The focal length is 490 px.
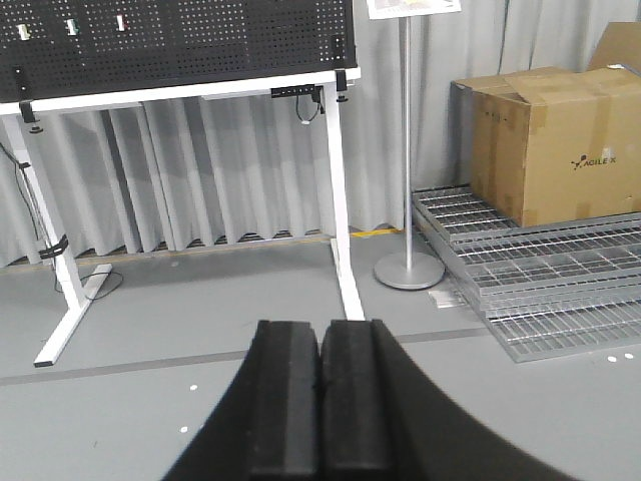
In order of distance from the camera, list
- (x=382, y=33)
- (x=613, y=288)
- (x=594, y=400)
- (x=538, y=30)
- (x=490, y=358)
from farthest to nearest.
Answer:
(x=538, y=30) → (x=382, y=33) → (x=613, y=288) → (x=490, y=358) → (x=594, y=400)

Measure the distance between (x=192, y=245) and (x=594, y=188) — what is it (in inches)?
66.55

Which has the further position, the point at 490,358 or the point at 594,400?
the point at 490,358

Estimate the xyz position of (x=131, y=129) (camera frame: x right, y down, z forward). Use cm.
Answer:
(-79.1, -39.4, 208.5)

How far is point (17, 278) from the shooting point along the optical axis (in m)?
2.224

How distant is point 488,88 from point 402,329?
3.385 feet

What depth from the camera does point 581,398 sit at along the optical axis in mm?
1301

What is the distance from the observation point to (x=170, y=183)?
7.170ft

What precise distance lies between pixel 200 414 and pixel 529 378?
919 mm

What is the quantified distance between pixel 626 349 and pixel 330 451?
166.8 centimetres

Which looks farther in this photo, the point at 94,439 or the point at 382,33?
the point at 382,33

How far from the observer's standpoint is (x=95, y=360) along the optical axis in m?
1.654

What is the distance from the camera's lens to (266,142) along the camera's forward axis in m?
2.185

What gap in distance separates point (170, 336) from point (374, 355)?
1752mm

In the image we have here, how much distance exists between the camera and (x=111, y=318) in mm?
1872

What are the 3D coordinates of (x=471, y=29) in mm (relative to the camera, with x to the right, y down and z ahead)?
(655, -844, 2163)

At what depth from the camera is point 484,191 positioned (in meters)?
2.055

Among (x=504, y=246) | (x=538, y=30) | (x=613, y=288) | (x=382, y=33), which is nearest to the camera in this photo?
(x=613, y=288)

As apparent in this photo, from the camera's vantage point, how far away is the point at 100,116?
6.738ft

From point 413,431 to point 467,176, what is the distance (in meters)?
2.514

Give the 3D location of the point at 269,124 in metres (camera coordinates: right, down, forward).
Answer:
(-0.219, -0.430, 2.146)

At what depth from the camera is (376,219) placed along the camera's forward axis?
2.368 m

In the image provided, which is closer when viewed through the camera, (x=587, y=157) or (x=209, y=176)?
(x=587, y=157)
